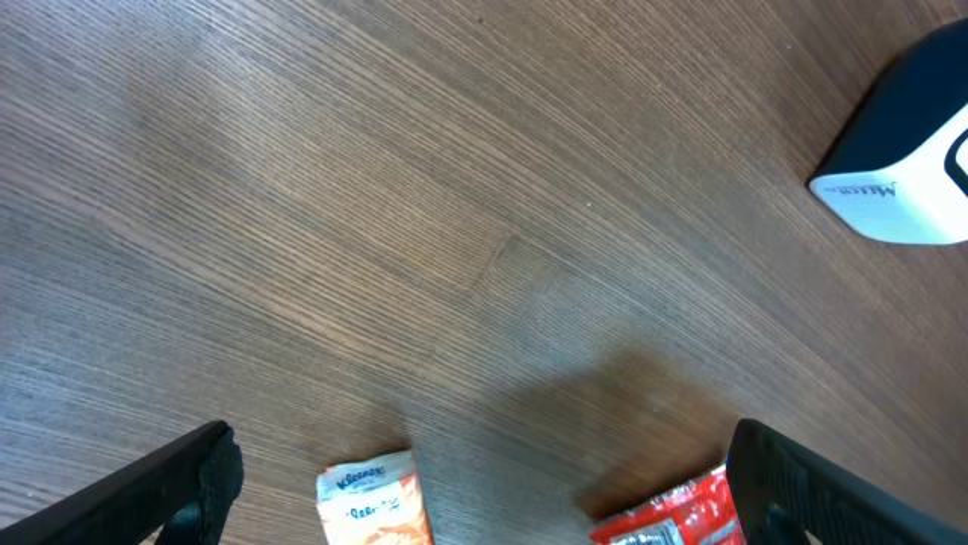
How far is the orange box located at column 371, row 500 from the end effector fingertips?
18.3 cm
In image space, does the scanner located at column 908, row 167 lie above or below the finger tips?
Above
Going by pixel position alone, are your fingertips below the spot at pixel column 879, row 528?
No
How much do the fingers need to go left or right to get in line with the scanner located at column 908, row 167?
Right 22.5 cm
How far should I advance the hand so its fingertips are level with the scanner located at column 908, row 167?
18.8 cm
